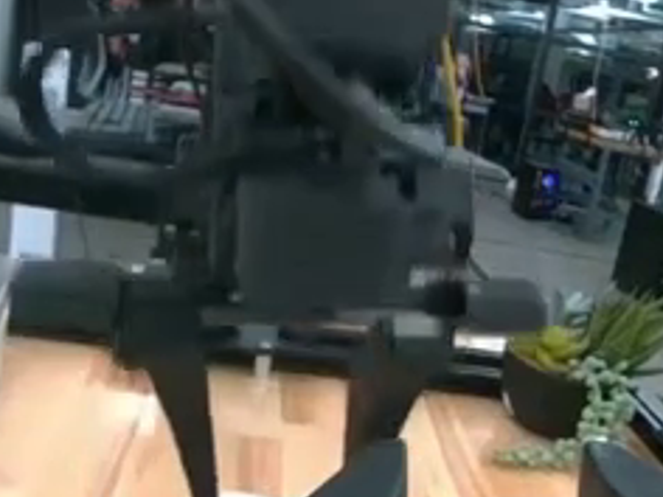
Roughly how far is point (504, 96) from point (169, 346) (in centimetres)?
499.7

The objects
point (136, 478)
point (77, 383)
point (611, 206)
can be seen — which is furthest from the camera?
point (611, 206)

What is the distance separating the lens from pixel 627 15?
5.001 metres

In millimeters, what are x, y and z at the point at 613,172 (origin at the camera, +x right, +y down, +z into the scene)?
(1587, -424, 5002)

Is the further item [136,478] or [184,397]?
[136,478]

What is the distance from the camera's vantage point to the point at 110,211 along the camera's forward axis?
1.048 metres

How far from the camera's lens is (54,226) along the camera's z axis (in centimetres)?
106.9

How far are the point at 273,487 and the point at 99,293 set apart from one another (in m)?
0.254

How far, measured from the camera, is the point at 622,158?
4.967 metres

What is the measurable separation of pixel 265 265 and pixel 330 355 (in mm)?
467

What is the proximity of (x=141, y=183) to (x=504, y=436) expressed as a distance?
540 millimetres

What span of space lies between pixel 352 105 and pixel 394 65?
15mm

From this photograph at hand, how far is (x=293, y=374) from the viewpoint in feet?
2.313

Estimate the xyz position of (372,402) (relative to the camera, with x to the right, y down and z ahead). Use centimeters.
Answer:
(1.5, 5.7, 33.0)

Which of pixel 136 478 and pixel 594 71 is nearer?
pixel 136 478

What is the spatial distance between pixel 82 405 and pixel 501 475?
0.273 m

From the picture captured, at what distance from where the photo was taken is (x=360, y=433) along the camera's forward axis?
0.334 metres

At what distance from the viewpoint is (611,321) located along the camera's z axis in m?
0.660

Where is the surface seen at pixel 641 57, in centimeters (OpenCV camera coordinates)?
(173.6, -106.3, 499.9)

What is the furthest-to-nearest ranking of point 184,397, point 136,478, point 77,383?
point 77,383, point 136,478, point 184,397

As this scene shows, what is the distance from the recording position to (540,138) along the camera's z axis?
16.688 feet

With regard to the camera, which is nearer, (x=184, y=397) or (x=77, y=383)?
(x=184, y=397)

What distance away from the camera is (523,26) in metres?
5.073
